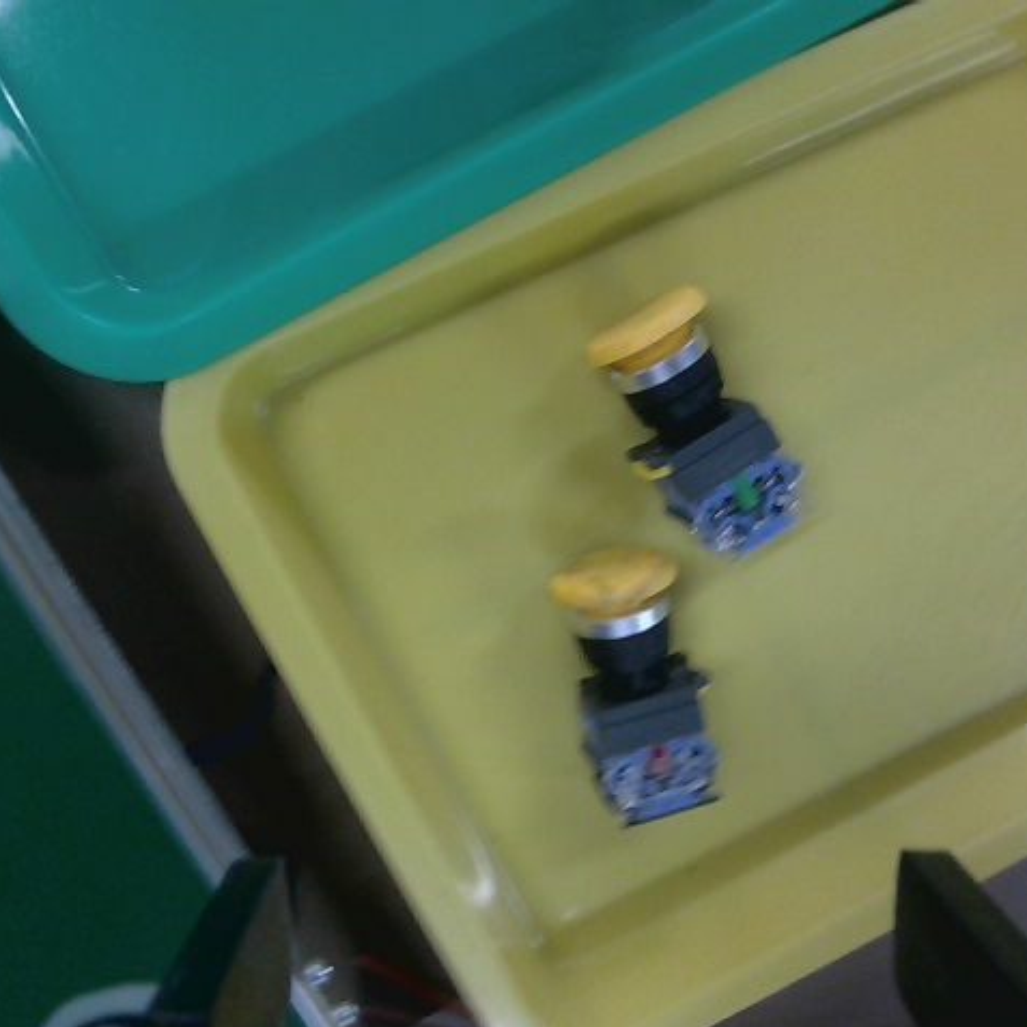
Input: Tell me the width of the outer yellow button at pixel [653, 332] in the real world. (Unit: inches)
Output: 0.6 inches
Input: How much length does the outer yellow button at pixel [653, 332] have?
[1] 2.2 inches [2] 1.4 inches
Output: [2]
